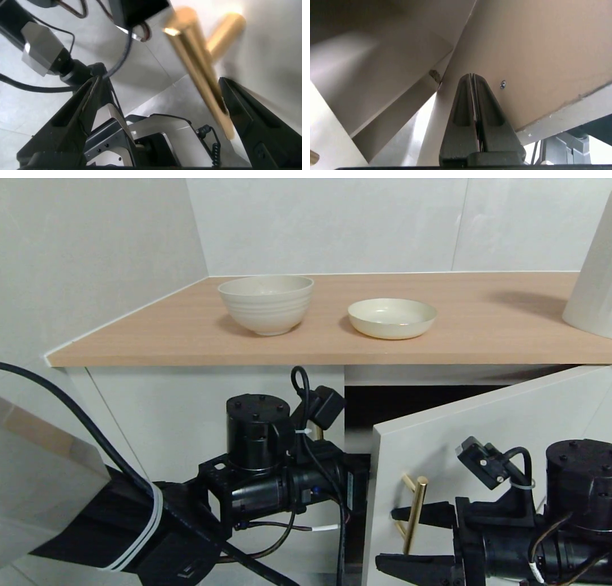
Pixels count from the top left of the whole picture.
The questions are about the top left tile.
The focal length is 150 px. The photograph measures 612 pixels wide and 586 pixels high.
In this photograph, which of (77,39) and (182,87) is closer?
(77,39)

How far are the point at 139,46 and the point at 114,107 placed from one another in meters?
0.352

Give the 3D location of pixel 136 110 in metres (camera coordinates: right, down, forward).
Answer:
(-0.091, 0.161, 0.973)

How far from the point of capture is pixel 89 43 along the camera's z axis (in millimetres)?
604

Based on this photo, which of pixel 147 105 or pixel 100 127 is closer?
pixel 100 127

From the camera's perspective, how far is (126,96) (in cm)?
89.3

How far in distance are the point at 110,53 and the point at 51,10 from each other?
0.247 meters

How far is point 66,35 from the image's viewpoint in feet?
1.828

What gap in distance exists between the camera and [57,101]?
67.3cm

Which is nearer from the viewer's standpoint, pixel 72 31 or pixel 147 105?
pixel 72 31

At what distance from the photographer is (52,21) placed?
51.3 centimetres

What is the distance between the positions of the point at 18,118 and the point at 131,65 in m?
0.548

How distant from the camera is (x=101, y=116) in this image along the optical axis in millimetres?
388

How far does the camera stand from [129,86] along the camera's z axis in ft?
2.744

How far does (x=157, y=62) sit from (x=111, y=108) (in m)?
0.437

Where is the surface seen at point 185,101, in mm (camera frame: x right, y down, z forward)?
(183, 90, 817)

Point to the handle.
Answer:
(198, 70)

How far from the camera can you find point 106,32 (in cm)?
58.9
